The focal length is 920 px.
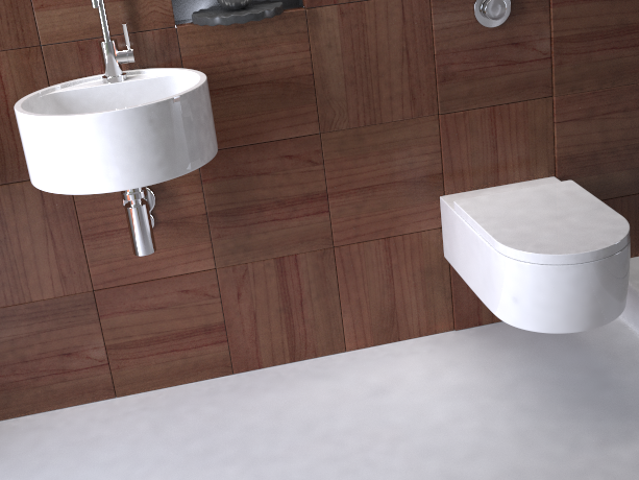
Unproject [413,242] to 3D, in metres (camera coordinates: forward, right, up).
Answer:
(2.51, 0.25, -0.01)

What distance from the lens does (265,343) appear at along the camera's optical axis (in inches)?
99.8

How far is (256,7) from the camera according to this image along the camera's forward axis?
2172 millimetres

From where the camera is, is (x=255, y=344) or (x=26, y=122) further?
(x=255, y=344)

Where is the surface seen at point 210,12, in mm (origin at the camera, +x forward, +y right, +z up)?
(2193, -262, 546)

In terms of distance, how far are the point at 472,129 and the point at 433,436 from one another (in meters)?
0.80

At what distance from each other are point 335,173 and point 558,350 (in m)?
0.76

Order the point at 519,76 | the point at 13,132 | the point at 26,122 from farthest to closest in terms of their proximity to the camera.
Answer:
1. the point at 519,76
2. the point at 13,132
3. the point at 26,122

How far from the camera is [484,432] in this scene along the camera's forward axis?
85.6 inches

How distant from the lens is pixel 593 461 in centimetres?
203

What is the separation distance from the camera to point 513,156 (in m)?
2.47

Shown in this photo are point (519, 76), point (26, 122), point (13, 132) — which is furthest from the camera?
point (519, 76)

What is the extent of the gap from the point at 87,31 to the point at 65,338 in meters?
0.80

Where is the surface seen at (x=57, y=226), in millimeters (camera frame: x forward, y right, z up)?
(2312, -650, 33)

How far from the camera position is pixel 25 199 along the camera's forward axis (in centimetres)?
227

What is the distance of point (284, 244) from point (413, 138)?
0.44 meters

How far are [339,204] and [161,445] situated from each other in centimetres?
75

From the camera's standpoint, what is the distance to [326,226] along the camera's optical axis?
2.45 metres

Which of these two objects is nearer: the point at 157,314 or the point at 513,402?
the point at 513,402

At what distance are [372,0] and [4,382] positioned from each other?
4.46 ft

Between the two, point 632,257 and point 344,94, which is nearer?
point 344,94

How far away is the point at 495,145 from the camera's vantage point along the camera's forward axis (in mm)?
2447

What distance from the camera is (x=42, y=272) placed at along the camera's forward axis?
2.35 metres
